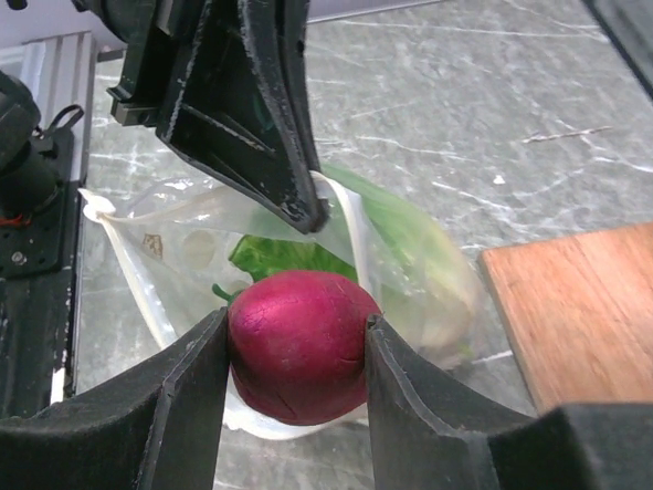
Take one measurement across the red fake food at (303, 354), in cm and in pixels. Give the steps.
True size ≈ 4.5 cm
Edges: (303, 270), (303, 425)
Size in pixels = 425 − 270 = 155 px
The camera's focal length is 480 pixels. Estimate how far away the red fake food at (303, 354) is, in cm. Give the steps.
Distance from the camera = focal length × true size ÷ size in pixels = 480 × 4.5 ÷ 155 = 13.9 cm
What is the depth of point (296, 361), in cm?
12.8
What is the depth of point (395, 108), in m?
0.563
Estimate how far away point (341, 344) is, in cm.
13.3
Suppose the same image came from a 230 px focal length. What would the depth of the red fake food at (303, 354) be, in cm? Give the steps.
Distance from the camera = focal length × true size ÷ size in pixels = 230 × 4.5 ÷ 155 = 6.7 cm
